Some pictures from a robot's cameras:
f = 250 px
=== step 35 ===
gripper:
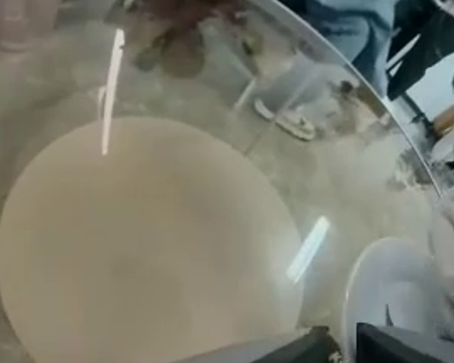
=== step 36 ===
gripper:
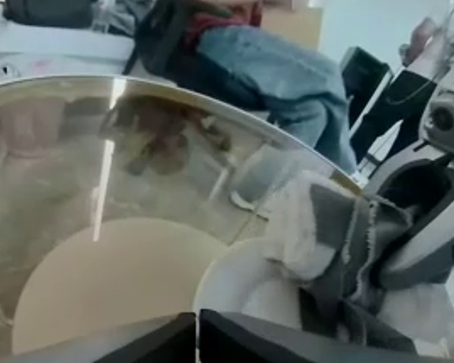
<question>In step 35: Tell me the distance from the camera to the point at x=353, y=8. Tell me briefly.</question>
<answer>That's 61 cm.</answer>
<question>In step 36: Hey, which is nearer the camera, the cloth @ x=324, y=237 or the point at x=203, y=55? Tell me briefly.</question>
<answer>The cloth @ x=324, y=237 is in front.</answer>
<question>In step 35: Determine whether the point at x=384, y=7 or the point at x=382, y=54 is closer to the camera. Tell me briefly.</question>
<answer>I'd say the point at x=384, y=7.</answer>
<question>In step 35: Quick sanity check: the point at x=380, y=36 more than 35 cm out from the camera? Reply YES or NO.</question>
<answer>YES.</answer>
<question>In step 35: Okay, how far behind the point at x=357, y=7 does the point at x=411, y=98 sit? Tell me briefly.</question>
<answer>The point at x=411, y=98 is farther by 197 cm.</answer>
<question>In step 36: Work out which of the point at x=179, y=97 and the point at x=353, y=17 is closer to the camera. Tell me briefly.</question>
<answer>The point at x=179, y=97 is in front.</answer>
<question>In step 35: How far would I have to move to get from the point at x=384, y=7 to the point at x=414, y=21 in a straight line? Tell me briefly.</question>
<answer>Approximately 192 cm.</answer>
